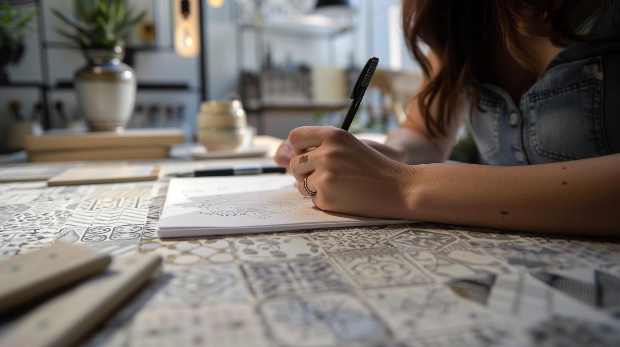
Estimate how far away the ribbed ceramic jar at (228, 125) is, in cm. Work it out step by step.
Opposite edges: (196, 133), (253, 133)
True size across the line of sight ≈ 14.0 cm
Size in the image = 253 - 196 = 57 px
Focal length ≈ 420 px
Distance from the camera = focal length × true size / size in the image = 420 × 14.0 / 57 = 103.2 cm
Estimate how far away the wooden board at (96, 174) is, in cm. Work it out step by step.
Opposite edges: (49, 178), (160, 173)
True size across the line of sight ≈ 19.9 cm
Size in the image = √((160 - 49)² + (178 - 173)²) = 111 px
Distance from the camera = focal length × true size / size in the image = 420 × 19.9 / 111 = 75.3 cm
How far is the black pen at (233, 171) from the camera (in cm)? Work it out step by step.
Opposite edges: (165, 175), (285, 168)
True size across the line of sight ≈ 21.3 cm
Size in the image = √((285 - 165)² + (175 - 168)²) = 120 px
Distance from the camera = focal length × true size / size in the image = 420 × 21.3 / 120 = 74.5 cm
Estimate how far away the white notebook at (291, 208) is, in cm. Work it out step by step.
Opposite edges: (157, 233), (408, 222)
True size across the line of sight ≈ 27.8 cm
Size in the image = √((408 - 157)² + (233 - 222)²) = 251 px
Distance from the camera = focal length × true size / size in the image = 420 × 27.8 / 251 = 46.5 cm
